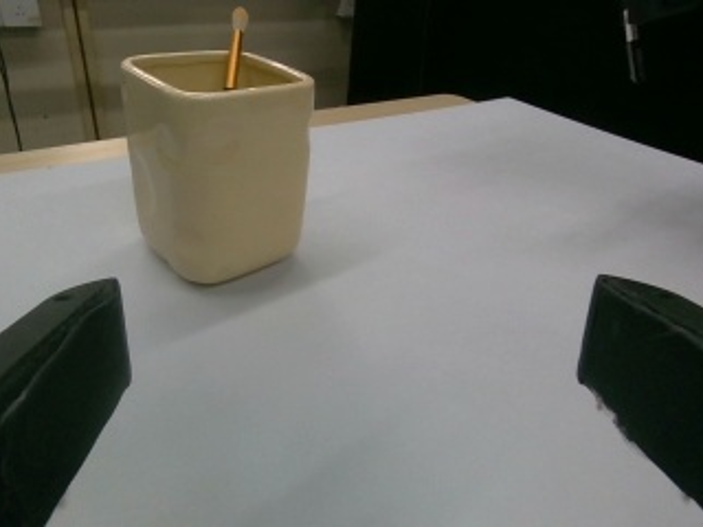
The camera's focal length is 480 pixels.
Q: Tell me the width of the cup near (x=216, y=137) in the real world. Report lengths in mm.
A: ~98 mm
